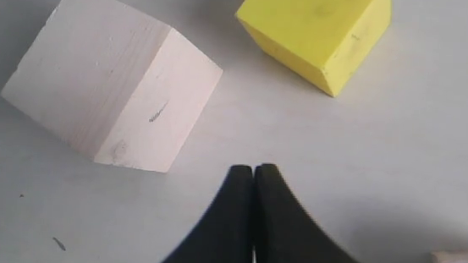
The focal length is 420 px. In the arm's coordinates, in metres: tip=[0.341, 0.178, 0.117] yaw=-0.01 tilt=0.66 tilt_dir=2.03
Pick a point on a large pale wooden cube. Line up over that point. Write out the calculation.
Large pale wooden cube: at (107, 77)
Spot straight below the gripper: (323, 186)
Error right in the picture ≈ -0.103 m
Error up in the picture ≈ 0.056 m
Picture right, in the arm's axes = (cos(yaw), sin(yaw)) = (cos(-0.01), sin(-0.01)) = (1.000, -0.010)
Picture up, in the arm's axes = (-sin(yaw), cos(yaw)) = (0.010, 1.000)
Move = error right × picture right + error up × picture up = -0.103 × (1.000, -0.010) + 0.056 × (0.010, 1.000) = (-0.102, 0.057) m
New position = tip + move = (0.341, 0.178) + (-0.102, 0.057) = (0.239, 0.235) m
Distance to move = √((-0.102)² + 0.057²) = 0.117 m
Lined up before moving (within 0.02 m)? 0.117 ≥ 0.02, so no
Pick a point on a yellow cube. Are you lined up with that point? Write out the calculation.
Yellow cube: at (316, 12)
Spot straight below the gripper: (323, 186)
Error right in the picture ≈ 0.006 m
Error up in the picture ≈ 0.089 m
Picture right, in the arm's axes = (cos(yaw), sin(yaw)) = (cos(-0.01), sin(-0.01)) = (1.000, -0.010)
Picture up, in the arm's axes = (-sin(yaw), cos(yaw)) = (0.010, 1.000)
Move = error right × picture right + error up × picture up = 0.006 × (1.000, -0.010) + 0.089 × (0.010, 1.000) = (0.007, 0.089) m
New position = tip + move = (0.341, 0.178) + (0.007, 0.089) = (0.348, 0.267) m
Distance to move = √(0.007² + 0.089²) = 0.089 m
Lined up (within 0.02 m)? 0.089 ≥ 0.02, so no
